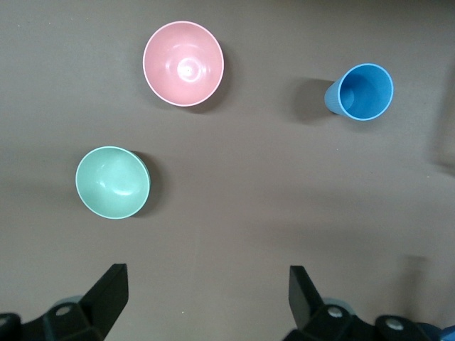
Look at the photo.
Sharing only one half of the picture, right or left, which half would mostly leave out the blue cup seen at (360,95)?

left

Which direction, right or left, would you tug the blue cup seen at (360,95) to get it farther from the middle of the image?

right

